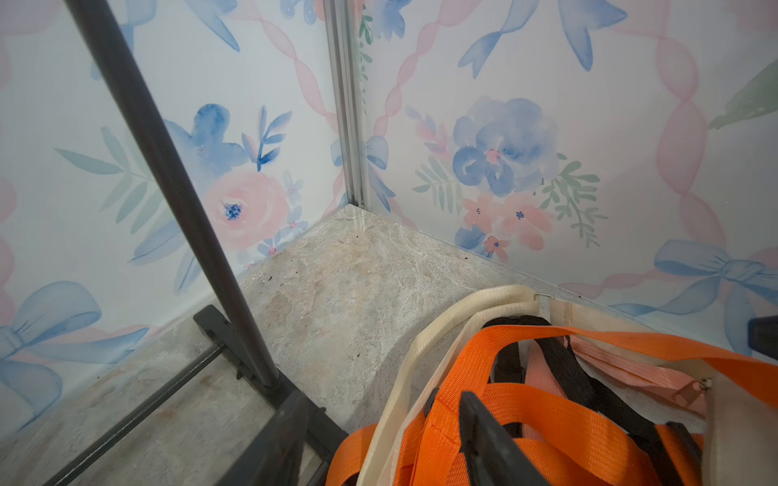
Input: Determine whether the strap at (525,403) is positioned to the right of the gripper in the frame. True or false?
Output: True
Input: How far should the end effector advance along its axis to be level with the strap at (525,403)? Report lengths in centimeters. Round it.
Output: 10
